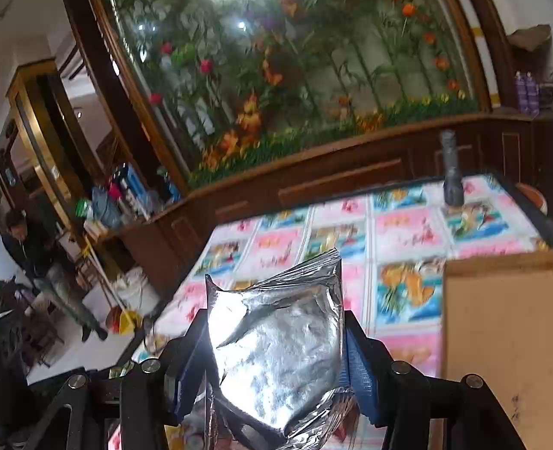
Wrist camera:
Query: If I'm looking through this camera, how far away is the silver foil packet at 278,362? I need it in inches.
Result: 3.5
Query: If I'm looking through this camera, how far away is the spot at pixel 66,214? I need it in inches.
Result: 68.4
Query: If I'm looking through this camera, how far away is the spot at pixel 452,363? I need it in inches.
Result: 8.5
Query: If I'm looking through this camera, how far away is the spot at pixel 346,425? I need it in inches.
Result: 8.4
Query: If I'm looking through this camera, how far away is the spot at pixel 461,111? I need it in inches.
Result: 39.6
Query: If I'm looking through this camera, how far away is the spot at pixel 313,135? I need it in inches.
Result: 51.7
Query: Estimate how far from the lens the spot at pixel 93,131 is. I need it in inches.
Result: 130.5
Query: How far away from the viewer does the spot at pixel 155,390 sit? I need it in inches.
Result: 2.4
